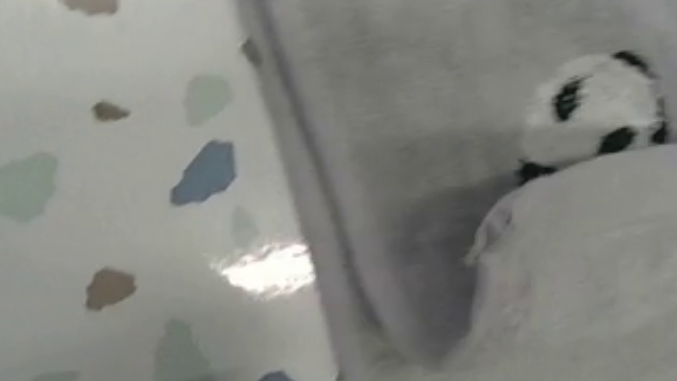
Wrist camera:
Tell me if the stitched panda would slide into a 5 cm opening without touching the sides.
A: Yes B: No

A

